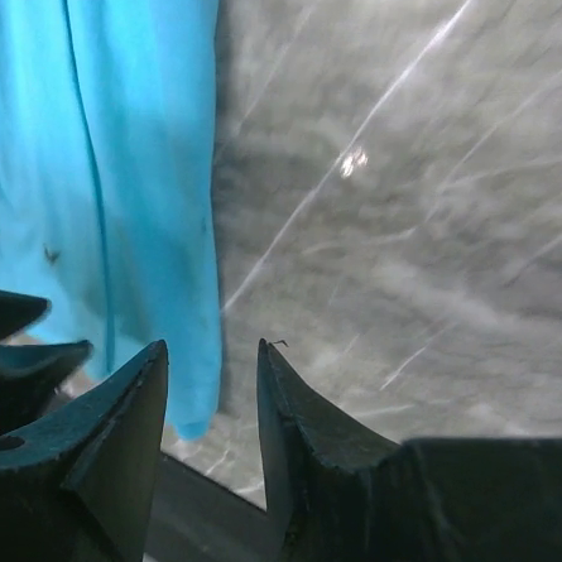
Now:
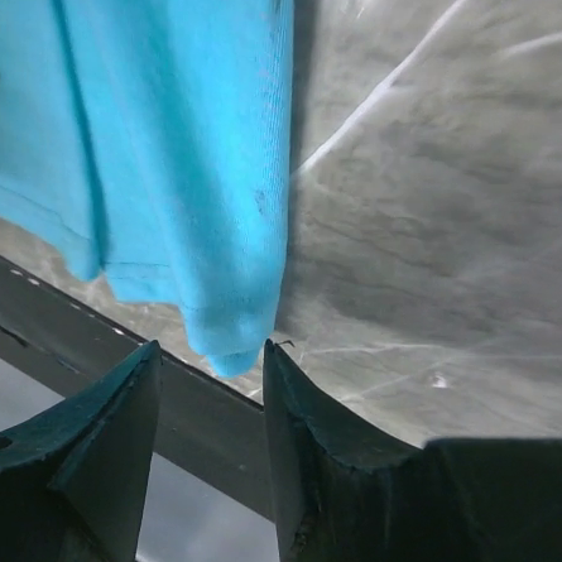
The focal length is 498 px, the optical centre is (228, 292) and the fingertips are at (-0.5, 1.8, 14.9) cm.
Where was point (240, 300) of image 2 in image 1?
[196, 383]
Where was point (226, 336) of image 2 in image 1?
[187, 409]
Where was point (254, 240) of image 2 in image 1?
[203, 346]
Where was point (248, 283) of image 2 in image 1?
[200, 372]
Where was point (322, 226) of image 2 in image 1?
[240, 339]
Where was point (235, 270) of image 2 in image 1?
[193, 365]
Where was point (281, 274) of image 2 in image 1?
[218, 369]
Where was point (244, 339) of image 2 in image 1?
[198, 412]
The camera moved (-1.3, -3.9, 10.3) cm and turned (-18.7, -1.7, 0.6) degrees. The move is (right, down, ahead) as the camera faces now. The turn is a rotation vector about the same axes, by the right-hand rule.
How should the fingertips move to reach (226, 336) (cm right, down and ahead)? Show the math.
Match in image 1: (187, 409)
Lens distortion: small
Corrected for the turn = (187, 409) rotated by (18.7, 1.7, -0.6) degrees = (203, 244)
Shift in y = 244 - 336 = -92 px
Pixels from centre = 244 - 292 = -48 px
Depth = (focal length * move down - pixels from centre * move ahead) / shift = (498 * (-3.9) - (-48) * 10.3) / (-92) = (-1942.2 - (-494.4)) / (-92) = -1447.8 / (-92) = 15.7 cm
Right of the camera = (x - centre x) * depth / focal length = (226 - 228) * 15.7 / 498 = -0.1 cm
Down from the camera = (y - centre y) * depth / focal length = (336 - 292) * 15.7 / 498 = 1.4 cm
From the fingertips = (right, down, depth) - fingertips = (-0.1, 1.4, 15.7) - (-0.5, 1.8, 14.9) = (0.4, -0.4, 0.8) cm
If I closed now, would that point be between the fingertips? maybe
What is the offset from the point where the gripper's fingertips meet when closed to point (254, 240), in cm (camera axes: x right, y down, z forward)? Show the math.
Match in image 1: (203, 346)
Lens distortion: small
Corrected for the turn = (203, 346) rotated by (18.7, 1.7, -0.6) degrees = (217, 182)
Shift in y = 182 - 240 = -58 px
Pixels from centre = 182 - 292 = -110 px
Depth = (focal length * move down - pixels from centre * move ahead) / shift = (498 * (-3.9) - (-110) * 10.3) / (-58) = (-1942.2 - (-1133)) / (-58) = -809.2 / (-58) = 14.0 cm
Right of the camera = (x - centre x) * depth / focal length = (254 - 228) * 14.0 / 498 = 0.7 cm
Down from the camera = (y - centre y) * depth / focal length = (240 - 292) * 14.0 / 498 = -1.5 cm
From the fingertips = (right, down, depth) - fingertips = (0.7, -1.5, 14.0) - (-0.5, 1.8, 14.9) = (1.2, -3.3, -0.9) cm
If I closed now, would that point be between the fingertips? no
